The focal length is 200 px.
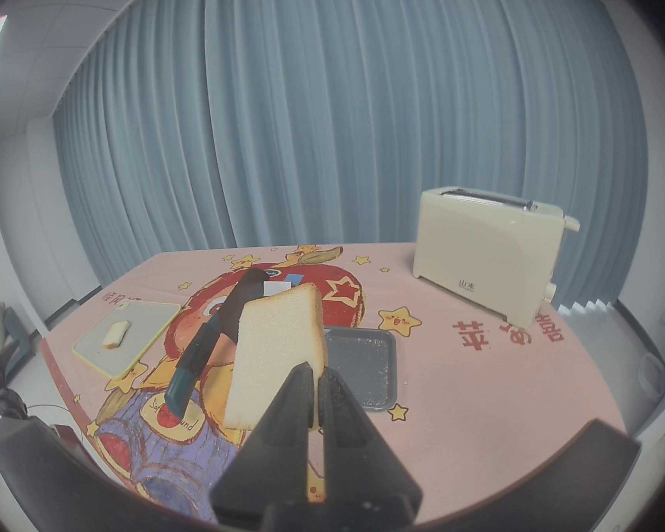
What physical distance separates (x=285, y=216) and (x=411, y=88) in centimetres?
90.0

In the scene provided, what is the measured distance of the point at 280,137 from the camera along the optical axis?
0.893 metres

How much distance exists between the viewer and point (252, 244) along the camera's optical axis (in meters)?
1.159

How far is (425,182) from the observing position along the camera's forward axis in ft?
2.859

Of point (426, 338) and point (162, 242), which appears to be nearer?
point (426, 338)

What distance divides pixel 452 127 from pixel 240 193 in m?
1.130

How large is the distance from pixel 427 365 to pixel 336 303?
170 mm

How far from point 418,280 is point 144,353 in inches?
19.78

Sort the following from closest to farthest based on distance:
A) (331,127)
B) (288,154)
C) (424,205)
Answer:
(424,205), (331,127), (288,154)

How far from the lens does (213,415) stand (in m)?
0.168

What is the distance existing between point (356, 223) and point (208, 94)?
43.32 inches

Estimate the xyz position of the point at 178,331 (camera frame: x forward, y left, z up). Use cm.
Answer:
(28.6, 26.6, -11.5)

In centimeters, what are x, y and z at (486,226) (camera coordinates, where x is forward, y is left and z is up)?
(23.5, -20.8, 5.3)

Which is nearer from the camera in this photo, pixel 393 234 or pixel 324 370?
pixel 324 370

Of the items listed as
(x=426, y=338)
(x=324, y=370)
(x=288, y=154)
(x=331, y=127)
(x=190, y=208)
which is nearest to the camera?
(x=324, y=370)

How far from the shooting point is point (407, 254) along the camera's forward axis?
0.470 metres

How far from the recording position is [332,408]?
0.205 ft

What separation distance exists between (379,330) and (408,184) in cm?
85.0

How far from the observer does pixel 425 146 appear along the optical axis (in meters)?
0.795

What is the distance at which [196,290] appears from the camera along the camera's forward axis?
0.405 meters

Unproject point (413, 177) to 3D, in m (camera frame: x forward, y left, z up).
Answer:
(0.873, -0.381, 0.410)

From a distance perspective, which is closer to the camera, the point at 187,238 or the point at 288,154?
the point at 288,154

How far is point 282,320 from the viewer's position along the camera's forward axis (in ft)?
0.345
